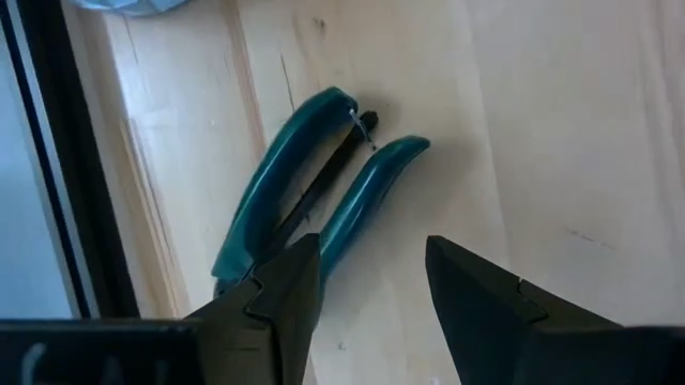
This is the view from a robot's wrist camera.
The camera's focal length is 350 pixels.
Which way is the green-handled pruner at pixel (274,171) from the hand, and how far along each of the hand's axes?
4 cm to the left / 2 cm up / 4 cm forward

